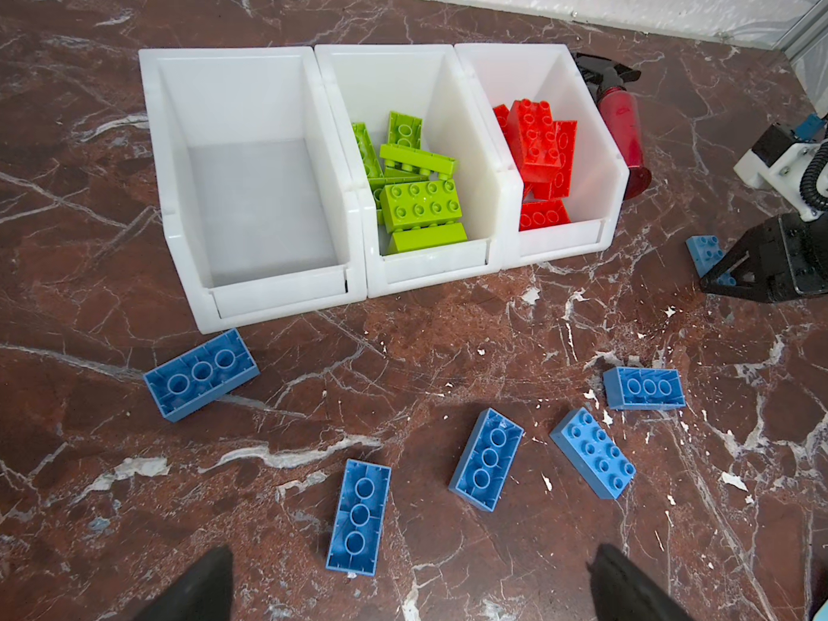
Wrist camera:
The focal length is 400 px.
gripper aperture needed for the blue lego at pixel 352,555, in cm? Roughly is fine.
3
